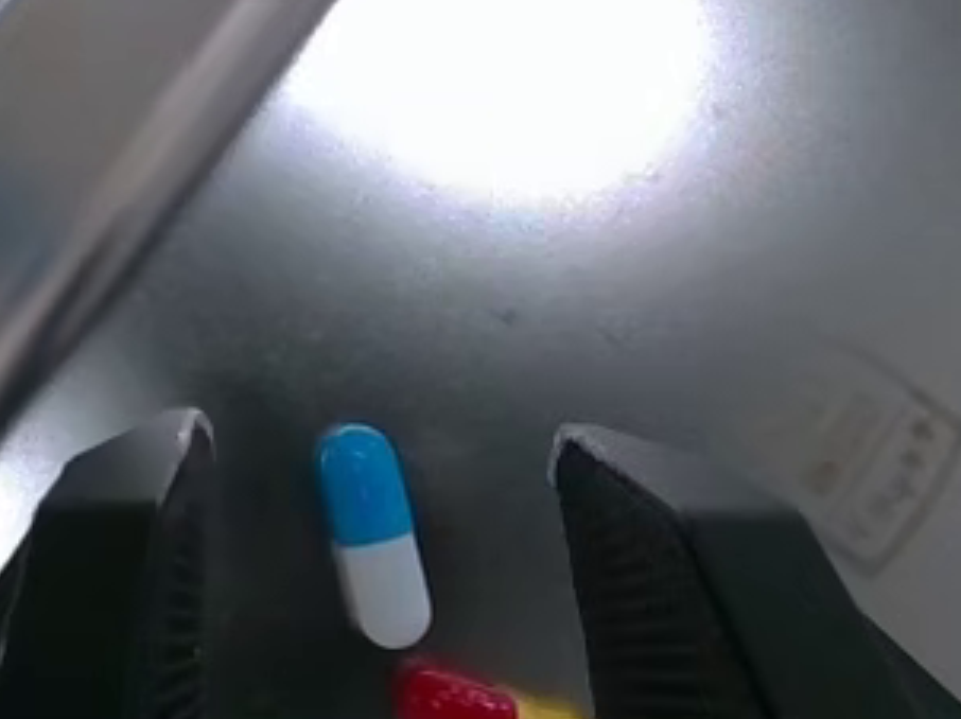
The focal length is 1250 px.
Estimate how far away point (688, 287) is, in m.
0.130
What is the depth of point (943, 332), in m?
0.133
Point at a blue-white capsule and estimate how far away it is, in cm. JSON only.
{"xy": [364, 488], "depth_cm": 11.8}
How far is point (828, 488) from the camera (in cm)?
13.0
